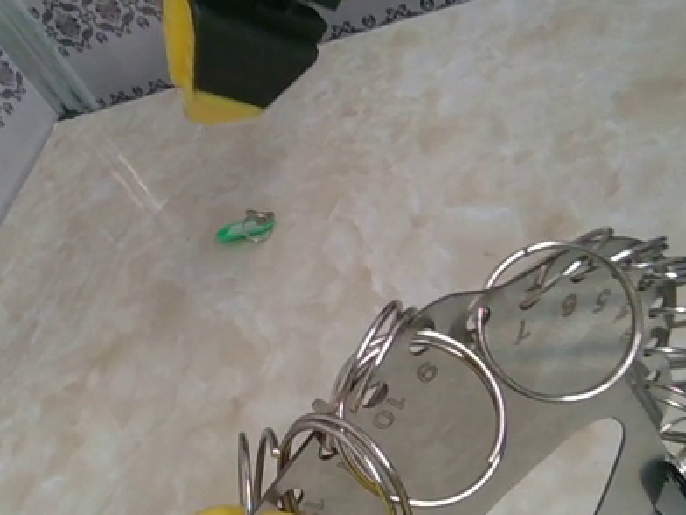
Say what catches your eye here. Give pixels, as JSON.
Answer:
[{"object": "tiny black-headed key", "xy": [679, 507]}]

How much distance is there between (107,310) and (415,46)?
33.8cm

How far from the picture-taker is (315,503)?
0.10 meters

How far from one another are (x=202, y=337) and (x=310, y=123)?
0.709 ft

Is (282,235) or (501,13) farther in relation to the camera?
(501,13)

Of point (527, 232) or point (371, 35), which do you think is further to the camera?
point (371, 35)

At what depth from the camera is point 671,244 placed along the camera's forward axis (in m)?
0.39

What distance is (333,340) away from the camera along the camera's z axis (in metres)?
0.43

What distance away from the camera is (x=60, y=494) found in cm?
42.1

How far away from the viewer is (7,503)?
1.417 ft

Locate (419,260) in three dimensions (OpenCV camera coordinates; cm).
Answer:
(4.7, 0.2, 44.5)

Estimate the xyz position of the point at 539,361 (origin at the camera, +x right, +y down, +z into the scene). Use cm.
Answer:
(3.1, 1.7, 11.5)

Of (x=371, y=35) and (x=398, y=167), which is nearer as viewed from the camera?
(x=398, y=167)

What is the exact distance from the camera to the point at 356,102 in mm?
584

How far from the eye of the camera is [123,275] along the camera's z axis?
548 millimetres

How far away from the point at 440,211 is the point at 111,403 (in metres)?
0.26

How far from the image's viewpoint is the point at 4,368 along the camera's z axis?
0.53 m

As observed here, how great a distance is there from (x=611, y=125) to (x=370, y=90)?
20.0cm
